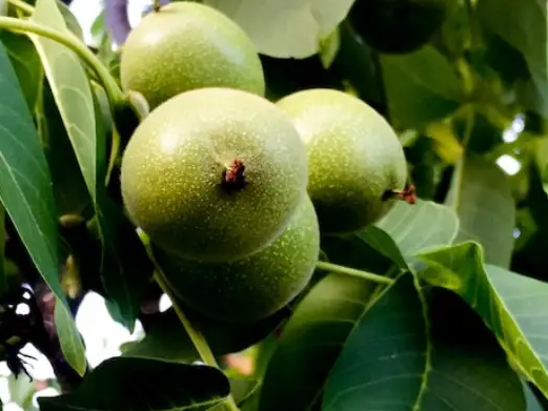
The small green fruit seen at x=214, y=173 is how far from the camera in centimeters? Just the number. 35.5
How much farther from the camera is the point at x=323, y=129 than the cluster of green fruit seen at x=243, y=166 in centimeters? Just the number. 5.6
At what distance from the camera does the point at x=270, y=294 appear in centimeters? Just the number. 38.6
What depth would a depth sensor at the camera report for the point at x=325, y=176 in centimeters? Just the number. 40.7
